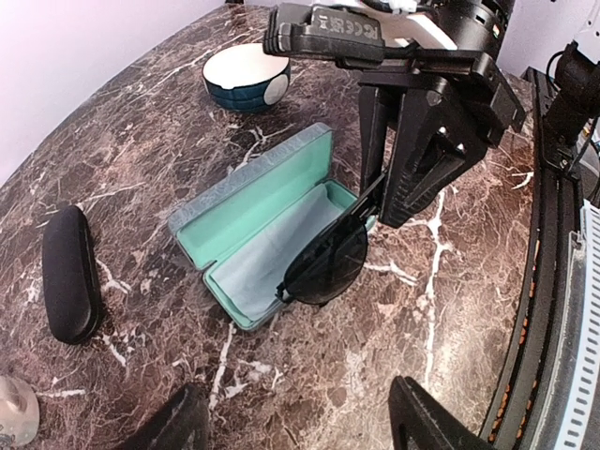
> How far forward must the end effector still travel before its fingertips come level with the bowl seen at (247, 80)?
approximately 31.9 centimeters
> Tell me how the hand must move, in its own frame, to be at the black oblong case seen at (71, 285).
left: 20.9 centimeters, down: 6.5 centimeters and forward: 14.2 centimeters
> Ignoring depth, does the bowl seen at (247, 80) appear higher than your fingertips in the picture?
yes
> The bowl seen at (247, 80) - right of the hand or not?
no
